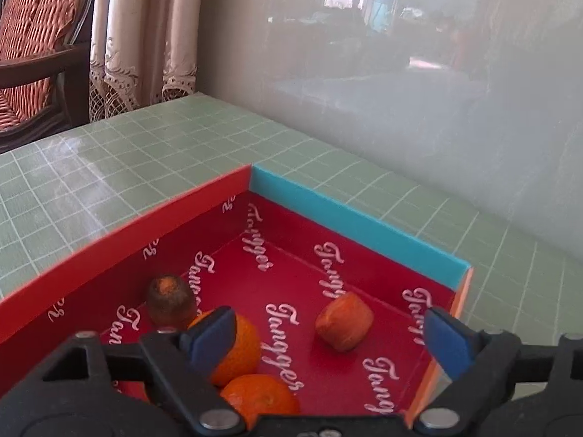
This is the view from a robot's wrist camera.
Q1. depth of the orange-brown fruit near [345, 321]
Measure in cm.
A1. 20.6

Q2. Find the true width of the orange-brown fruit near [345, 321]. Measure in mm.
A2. 33

